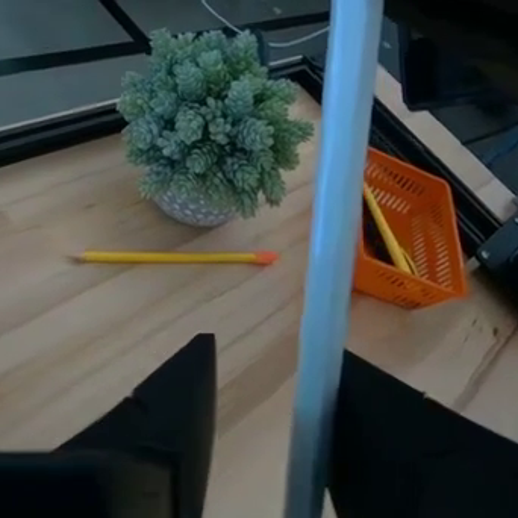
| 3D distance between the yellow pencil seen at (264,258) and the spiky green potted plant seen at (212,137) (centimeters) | 14 |
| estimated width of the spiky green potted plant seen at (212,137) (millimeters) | 124 |
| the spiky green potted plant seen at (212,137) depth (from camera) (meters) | 0.34 |
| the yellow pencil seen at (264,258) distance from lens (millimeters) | 441 |
